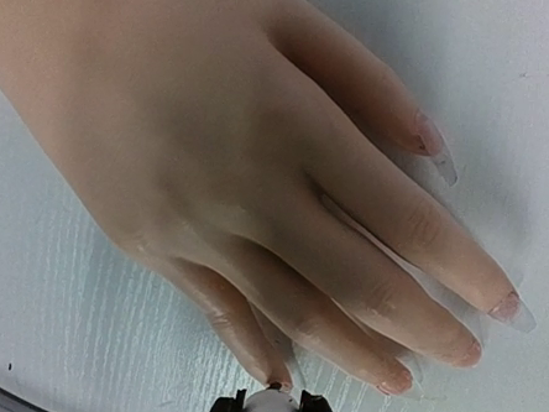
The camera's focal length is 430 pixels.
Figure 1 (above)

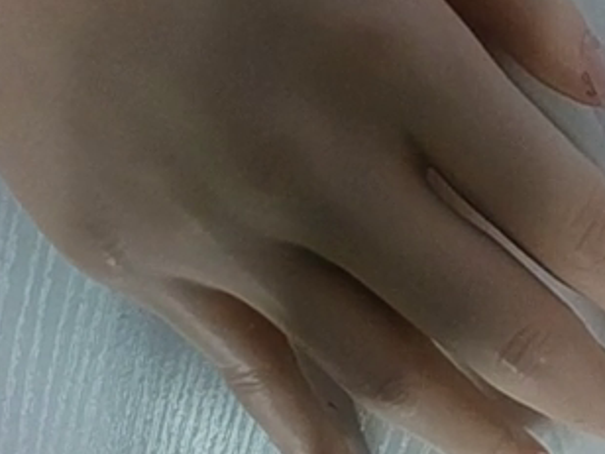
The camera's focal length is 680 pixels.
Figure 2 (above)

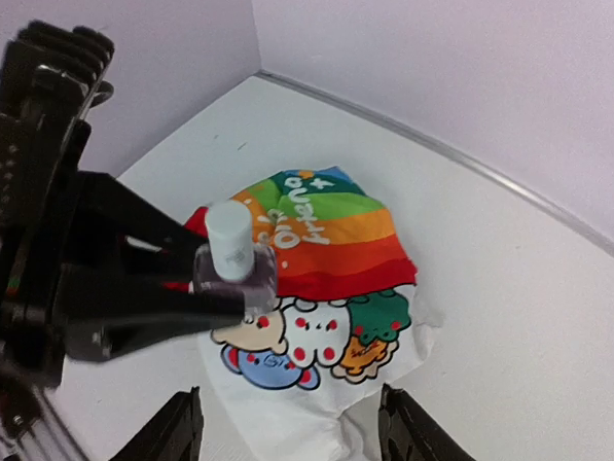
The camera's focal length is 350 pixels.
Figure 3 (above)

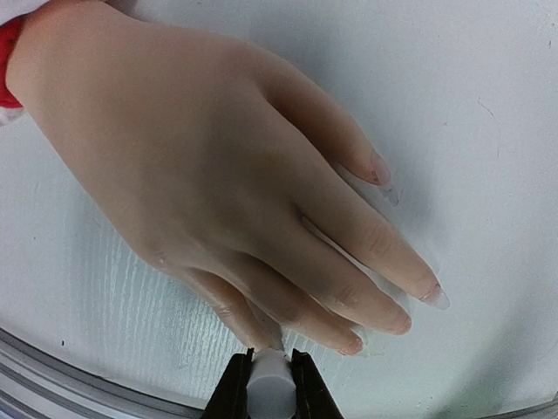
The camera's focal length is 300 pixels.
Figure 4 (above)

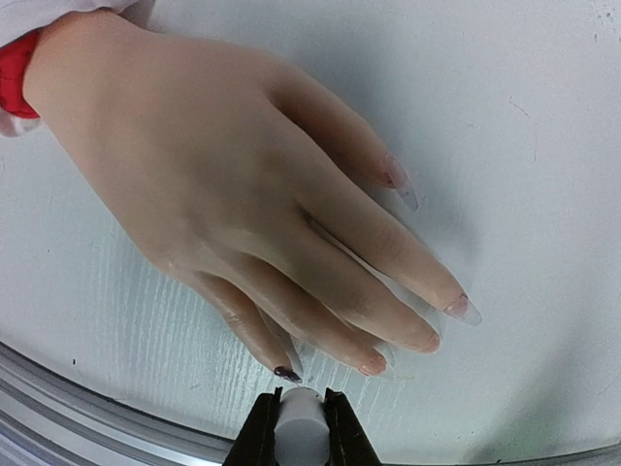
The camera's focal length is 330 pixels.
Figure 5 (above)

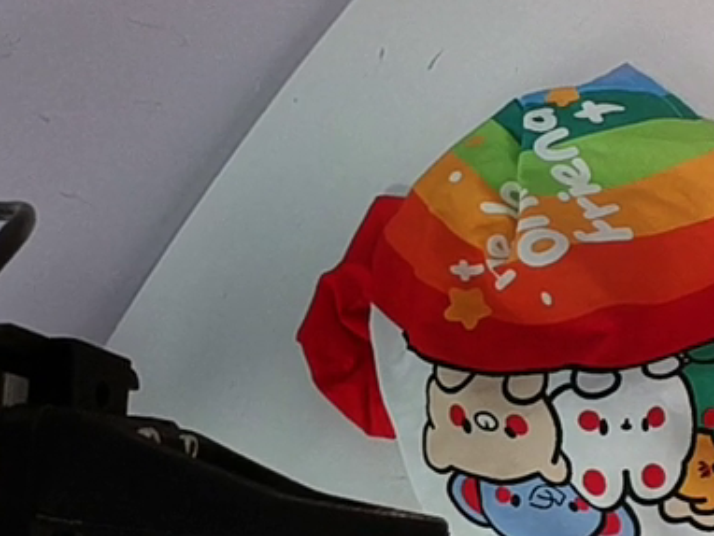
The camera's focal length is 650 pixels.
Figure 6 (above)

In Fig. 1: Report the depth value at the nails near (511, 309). Approximately 11 centimeters
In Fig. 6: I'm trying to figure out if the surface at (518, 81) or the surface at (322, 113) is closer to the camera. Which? The surface at (518, 81)
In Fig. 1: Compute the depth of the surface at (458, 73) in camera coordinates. Approximately 13 centimeters
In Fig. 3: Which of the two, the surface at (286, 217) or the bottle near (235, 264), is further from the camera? The surface at (286, 217)
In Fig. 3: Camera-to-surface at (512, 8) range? Approximately 36 centimeters
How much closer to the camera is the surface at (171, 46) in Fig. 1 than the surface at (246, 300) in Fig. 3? 4 centimeters
